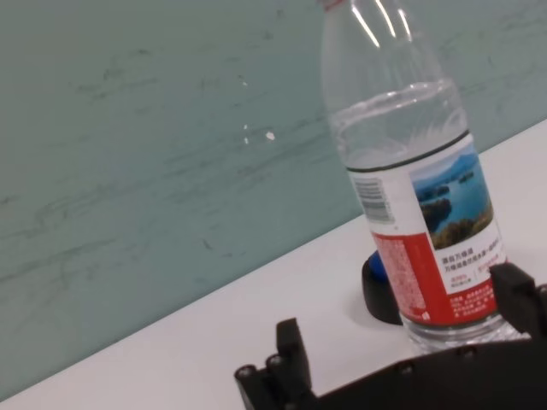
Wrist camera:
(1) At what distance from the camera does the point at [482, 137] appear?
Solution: 63.2 cm
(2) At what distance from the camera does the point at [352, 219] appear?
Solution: 57.5 cm
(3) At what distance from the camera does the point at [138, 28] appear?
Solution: 46.7 cm
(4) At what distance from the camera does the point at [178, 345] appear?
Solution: 44.3 cm
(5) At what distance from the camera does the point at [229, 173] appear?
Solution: 51.9 cm
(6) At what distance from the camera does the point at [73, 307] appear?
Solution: 48.0 cm
